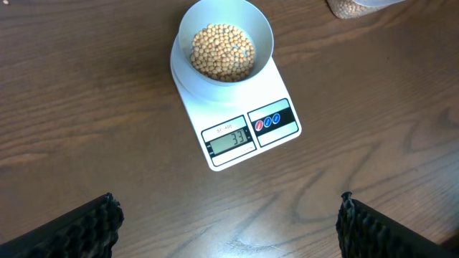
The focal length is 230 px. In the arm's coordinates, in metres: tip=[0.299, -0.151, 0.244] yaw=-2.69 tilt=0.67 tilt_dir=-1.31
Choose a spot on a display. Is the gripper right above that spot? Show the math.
Display: pixel (234, 138)
Going straight down, the gripper lands at: (204, 185)
Error right in the picture ≈ 0.040 m
Error up in the picture ≈ 0.067 m
Picture right, in the arm's axes = (cos(yaw), sin(yaw)) = (cos(-2.69), sin(-2.69)) = (-0.900, -0.436)
Picture up, in the arm's axes = (-sin(yaw), cos(yaw)) = (0.436, -0.900)
Move = error right × picture right + error up × picture up = 0.040 × (-0.900, -0.436) + 0.067 × (0.436, -0.900) = (-0.007, -0.078) m
Target = tip + move = (0.299, -0.151) + (-0.007, -0.078) = (0.292, -0.229) m
Distance to move = √((-0.007)² + (-0.078)²) = 0.078 m
Lined up (within 0.02 m)? 0.078 ≥ 0.02, so no
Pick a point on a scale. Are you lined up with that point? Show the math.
Scale: pixel (242, 115)
Going straight down, the gripper lands at: (204, 185)
Error right in the picture ≈ 0.051 m
Error up in the picture ≈ 0.101 m
Picture right, in the arm's axes = (cos(yaw), sin(yaw)) = (cos(-2.69), sin(-2.69)) = (-0.900, -0.436)
Picture up, in the arm's axes = (-sin(yaw), cos(yaw)) = (0.436, -0.900)
Move = error right × picture right + error up × picture up = 0.051 × (-0.900, -0.436) + 0.101 × (0.436, -0.900) = (-0.002, -0.113) m
Target = tip + move = (0.299, -0.151) + (-0.002, -0.113) = (0.297, -0.264) m
Distance to move = √((-0.002)² + (-0.113)²) = 0.113 m
Lined up (within 0.02 m)? 0.113 ≥ 0.02, so no
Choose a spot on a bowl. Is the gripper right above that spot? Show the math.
Bowl: pixel (234, 13)
Going straight down, the gripper lands at: (204, 185)
Error right in the picture ≈ 0.030 m
Error up in the picture ≈ 0.232 m
Picture right, in the arm's axes = (cos(yaw), sin(yaw)) = (cos(-2.69), sin(-2.69)) = (-0.900, -0.436)
Picture up, in the arm's axes = (-sin(yaw), cos(yaw)) = (0.436, -0.900)
Move = error right × picture right + error up × picture up = 0.030 × (-0.900, -0.436) + 0.232 × (0.436, -0.900) = (0.074, -0.222) m
Target = tip + move = (0.299, -0.151) + (0.074, -0.222) = (0.373, -0.373) m
Distance to move = √(0.074² + (-0.222)²) = 0.234 m
Lined up (within 0.02 m)? 0.234 ≥ 0.02, so no
